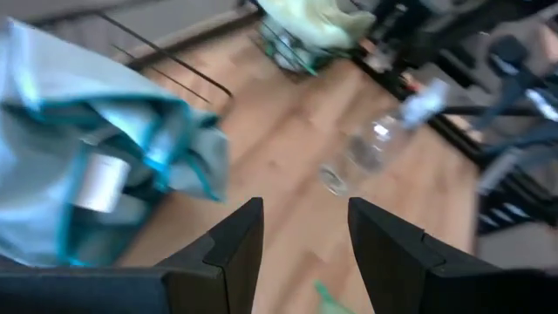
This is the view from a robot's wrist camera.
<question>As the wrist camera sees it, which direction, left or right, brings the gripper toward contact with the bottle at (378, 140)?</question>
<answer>Right.</answer>
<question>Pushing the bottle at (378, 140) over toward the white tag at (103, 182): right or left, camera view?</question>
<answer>Left.</answer>
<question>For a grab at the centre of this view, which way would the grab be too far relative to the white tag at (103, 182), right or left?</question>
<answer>Right.</answer>
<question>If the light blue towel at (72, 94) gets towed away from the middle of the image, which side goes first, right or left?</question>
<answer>Left.</answer>
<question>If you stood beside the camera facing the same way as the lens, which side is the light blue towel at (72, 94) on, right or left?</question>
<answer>Left.</answer>
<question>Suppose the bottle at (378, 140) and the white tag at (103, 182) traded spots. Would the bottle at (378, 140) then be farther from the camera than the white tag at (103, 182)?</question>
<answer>No.</answer>
